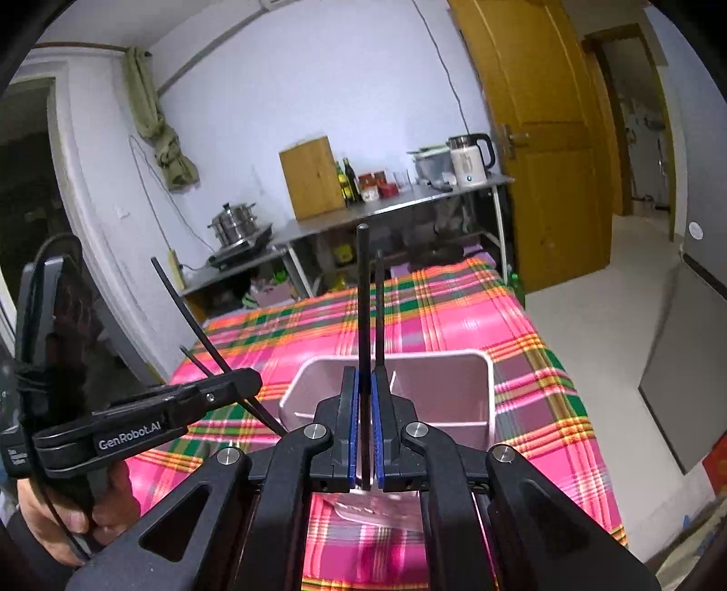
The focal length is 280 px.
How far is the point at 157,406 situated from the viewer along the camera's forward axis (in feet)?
0.294

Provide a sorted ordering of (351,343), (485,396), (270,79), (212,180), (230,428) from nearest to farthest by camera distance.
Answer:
1. (485,396)
2. (230,428)
3. (351,343)
4. (270,79)
5. (212,180)

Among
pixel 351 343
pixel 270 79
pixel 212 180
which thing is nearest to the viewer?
pixel 351 343

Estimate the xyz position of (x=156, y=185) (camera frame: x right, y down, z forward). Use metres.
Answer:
(-1.210, -0.709, 1.212)

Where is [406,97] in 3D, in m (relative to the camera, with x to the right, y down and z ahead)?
(0.260, -1.173, 1.249)

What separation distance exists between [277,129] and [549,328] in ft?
6.074

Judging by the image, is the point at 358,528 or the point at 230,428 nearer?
the point at 358,528

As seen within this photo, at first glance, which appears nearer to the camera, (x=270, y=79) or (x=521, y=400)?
(x=521, y=400)

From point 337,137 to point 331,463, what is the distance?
65.11 inches

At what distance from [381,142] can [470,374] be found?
61.02 inches

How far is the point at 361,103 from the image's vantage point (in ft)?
4.200

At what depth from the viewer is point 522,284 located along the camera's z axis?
4.255ft

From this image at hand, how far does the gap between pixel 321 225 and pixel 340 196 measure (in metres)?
0.338

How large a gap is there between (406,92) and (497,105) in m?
0.540

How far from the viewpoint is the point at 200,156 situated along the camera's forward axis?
4.560ft

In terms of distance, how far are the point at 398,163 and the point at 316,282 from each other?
0.826m

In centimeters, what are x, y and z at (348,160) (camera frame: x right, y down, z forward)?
(-7.0, -82.7, 144.7)

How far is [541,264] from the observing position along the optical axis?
1.356 m

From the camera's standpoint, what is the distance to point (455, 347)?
0.376 meters

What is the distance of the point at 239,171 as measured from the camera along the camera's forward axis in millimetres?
1467

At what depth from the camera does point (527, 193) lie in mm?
1161

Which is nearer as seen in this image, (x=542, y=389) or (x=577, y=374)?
(x=542, y=389)

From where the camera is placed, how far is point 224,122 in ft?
4.253
